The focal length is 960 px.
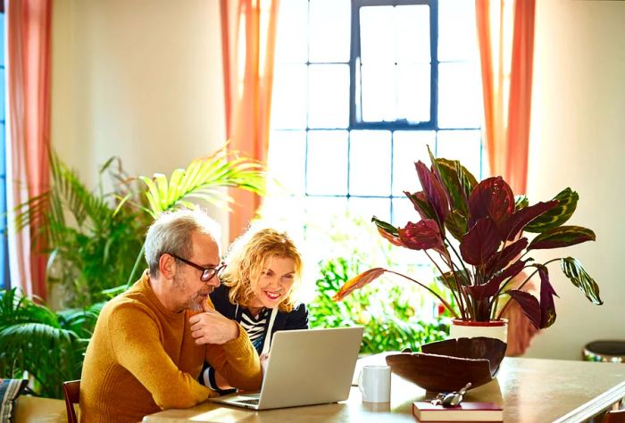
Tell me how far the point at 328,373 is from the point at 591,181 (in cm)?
393

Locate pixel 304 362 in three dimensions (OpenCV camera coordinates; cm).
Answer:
(-2, 43, 275)

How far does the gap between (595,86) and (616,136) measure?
0.36 m

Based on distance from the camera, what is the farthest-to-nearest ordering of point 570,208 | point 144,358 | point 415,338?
point 415,338, point 570,208, point 144,358

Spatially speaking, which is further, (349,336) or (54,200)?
(54,200)

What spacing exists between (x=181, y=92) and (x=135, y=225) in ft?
3.68

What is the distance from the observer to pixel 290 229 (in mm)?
3895

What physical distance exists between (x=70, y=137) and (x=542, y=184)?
11.3ft

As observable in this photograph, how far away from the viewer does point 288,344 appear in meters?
2.70

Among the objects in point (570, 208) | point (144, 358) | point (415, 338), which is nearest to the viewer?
point (144, 358)

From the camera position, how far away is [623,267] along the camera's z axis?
6.22 meters

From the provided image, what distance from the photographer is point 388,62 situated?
693 centimetres

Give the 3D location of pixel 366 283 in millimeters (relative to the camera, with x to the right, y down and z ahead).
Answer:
(229, 304, 4062)

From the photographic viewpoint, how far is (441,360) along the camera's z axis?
2854mm

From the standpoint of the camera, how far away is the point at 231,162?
559 cm

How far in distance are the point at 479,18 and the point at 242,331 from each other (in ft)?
12.9

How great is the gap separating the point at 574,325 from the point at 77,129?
3.82 meters

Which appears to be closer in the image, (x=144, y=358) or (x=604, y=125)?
(x=144, y=358)

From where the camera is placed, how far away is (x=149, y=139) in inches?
277

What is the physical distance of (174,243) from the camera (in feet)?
10.3

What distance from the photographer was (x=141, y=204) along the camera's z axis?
265 inches

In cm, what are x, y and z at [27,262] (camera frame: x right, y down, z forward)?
(-193, 35, 647)

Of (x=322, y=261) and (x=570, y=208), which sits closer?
(x=570, y=208)
